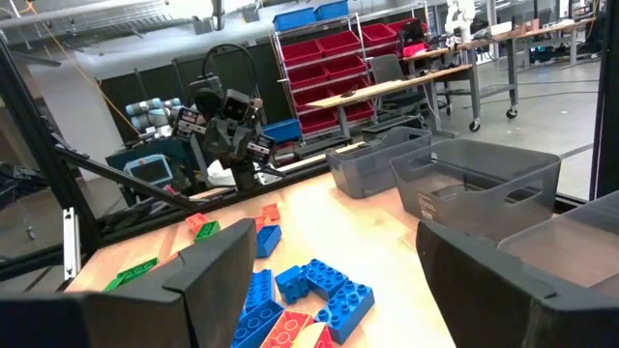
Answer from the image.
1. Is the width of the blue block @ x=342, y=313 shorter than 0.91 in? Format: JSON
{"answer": false}
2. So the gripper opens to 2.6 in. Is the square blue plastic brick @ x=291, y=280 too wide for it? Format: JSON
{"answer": false}
